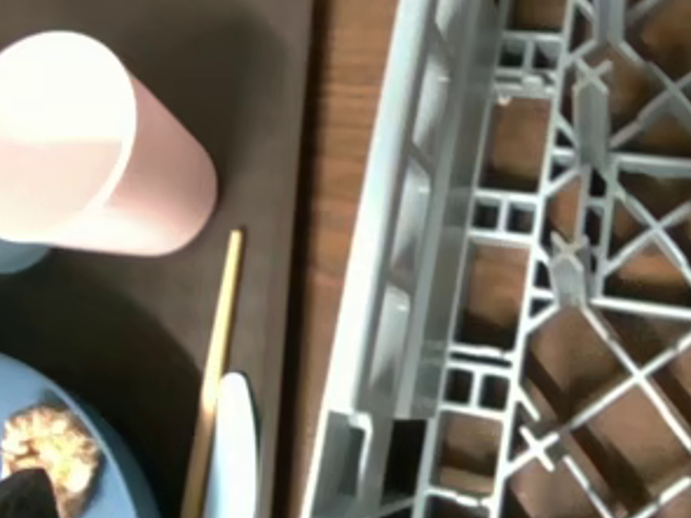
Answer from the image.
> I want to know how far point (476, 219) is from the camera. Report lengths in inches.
approximately 11.8 inches
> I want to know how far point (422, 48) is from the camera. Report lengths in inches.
approximately 8.9 inches
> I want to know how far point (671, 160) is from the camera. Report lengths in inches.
approximately 10.7 inches
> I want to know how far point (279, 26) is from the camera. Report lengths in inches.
approximately 13.9 inches
